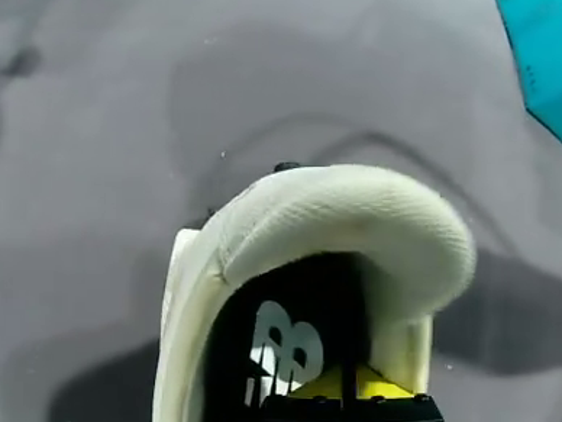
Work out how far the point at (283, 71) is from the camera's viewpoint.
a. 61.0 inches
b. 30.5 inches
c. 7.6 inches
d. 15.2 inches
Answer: c
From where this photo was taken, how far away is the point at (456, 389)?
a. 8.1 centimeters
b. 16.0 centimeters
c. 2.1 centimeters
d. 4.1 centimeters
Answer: b
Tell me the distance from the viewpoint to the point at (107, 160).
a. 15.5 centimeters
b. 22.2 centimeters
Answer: a
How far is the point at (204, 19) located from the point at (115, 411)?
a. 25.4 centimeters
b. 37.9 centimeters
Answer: a
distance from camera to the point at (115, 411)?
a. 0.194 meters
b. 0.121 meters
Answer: b
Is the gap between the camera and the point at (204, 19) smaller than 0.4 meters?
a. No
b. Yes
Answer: b
